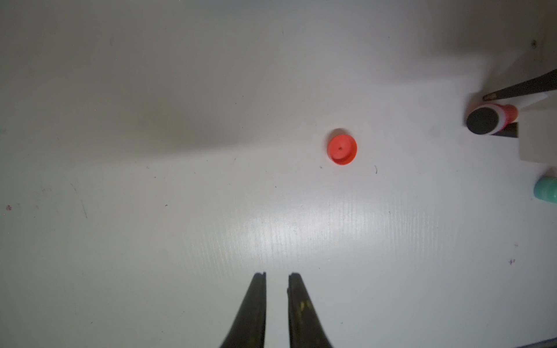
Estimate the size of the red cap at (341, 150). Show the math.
True size ≈ 2.7 cm
Edge pixels: (332, 160), (353, 138)
Apparent size = √((353 − 332)² + (160 − 138)²) = 30 px
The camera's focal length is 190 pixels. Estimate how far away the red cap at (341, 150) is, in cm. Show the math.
Depth = focal length × true size ÷ apparent size = 190 × 2.7 ÷ 30 = 17.1 cm
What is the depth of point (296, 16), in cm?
15.8
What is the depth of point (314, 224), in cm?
19.8
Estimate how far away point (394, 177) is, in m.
0.20
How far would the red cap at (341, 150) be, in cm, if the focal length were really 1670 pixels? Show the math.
Depth = focal length × true size ÷ apparent size = 1670 × 2.7 ÷ 30 = 150.3 cm
